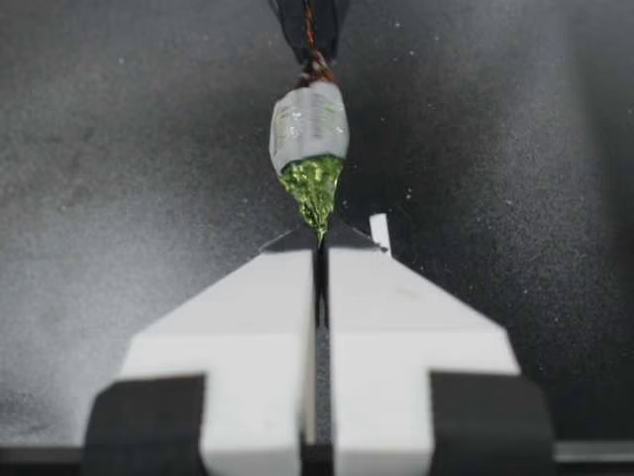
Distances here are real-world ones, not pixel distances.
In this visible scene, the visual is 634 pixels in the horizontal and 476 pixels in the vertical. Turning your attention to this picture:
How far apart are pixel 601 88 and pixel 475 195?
10.1cm

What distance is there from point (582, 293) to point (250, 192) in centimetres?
19.4

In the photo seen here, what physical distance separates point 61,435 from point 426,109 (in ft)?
0.922

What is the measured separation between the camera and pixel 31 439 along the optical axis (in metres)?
0.346

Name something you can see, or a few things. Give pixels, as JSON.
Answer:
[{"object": "candy", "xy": [309, 125]}]

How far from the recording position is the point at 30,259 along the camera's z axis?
384mm

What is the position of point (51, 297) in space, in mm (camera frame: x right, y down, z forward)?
(-155, 30, 373)

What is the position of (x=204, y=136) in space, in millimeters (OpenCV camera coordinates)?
(-69, -70, 399)

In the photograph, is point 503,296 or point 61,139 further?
point 61,139

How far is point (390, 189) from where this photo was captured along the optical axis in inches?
14.50

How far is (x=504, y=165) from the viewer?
362mm

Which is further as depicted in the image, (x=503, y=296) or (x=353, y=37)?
(x=353, y=37)

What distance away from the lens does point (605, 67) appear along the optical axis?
14.70 inches

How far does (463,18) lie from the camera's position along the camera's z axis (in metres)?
0.405

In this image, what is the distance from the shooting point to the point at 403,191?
36.7cm

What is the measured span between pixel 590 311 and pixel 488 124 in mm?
123

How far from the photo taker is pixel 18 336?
0.368 meters
